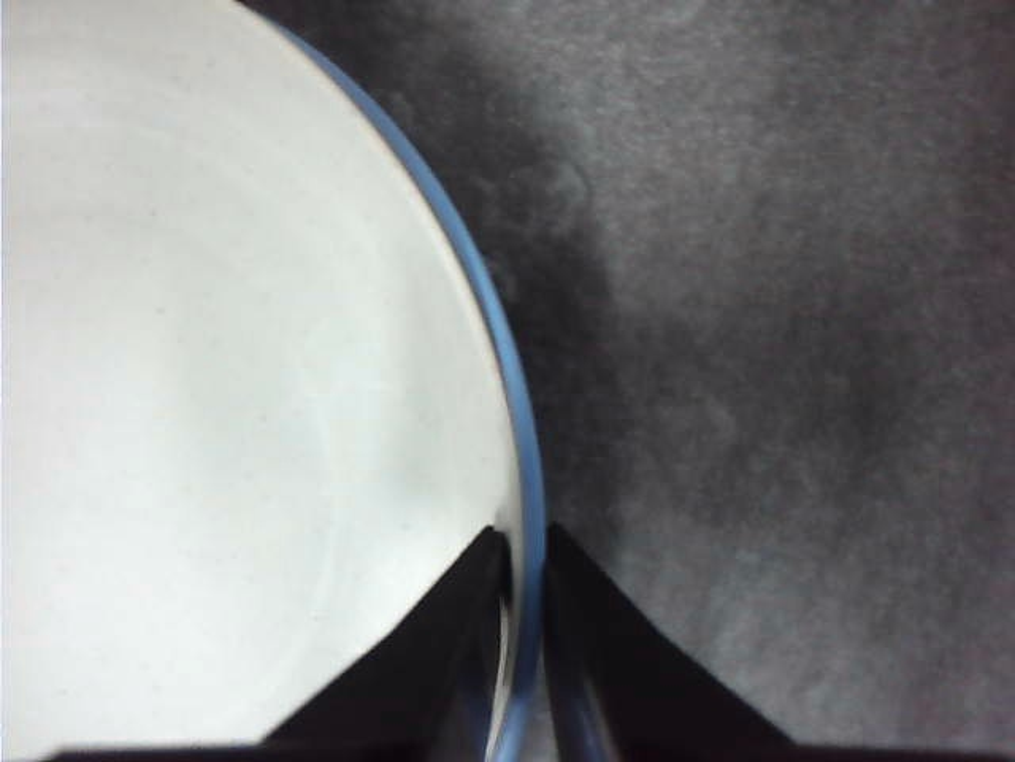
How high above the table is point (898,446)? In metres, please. It's 0.000m up.
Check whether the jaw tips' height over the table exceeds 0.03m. No
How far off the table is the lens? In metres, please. It's 0.137m up.
